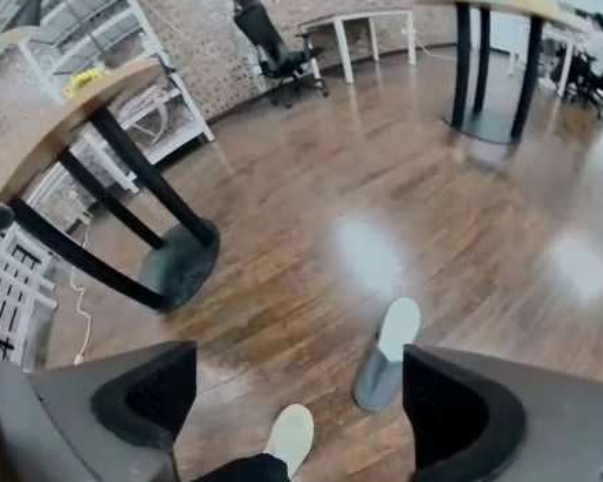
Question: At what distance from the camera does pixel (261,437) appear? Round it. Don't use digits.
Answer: Fifty centimetres

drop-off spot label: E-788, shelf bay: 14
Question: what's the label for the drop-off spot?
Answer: it's E-788

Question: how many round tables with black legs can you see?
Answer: two round tables

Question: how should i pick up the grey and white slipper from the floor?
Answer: close the jaws gently across its sides and lift it slowly so the soft material doesn't get squashed.

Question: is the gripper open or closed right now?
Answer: it's open, with a wide gap between the two jaws.

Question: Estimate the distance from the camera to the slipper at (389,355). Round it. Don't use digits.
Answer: Fifty-four centimetres

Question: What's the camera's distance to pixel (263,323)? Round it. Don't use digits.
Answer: Seventy-four centimetres

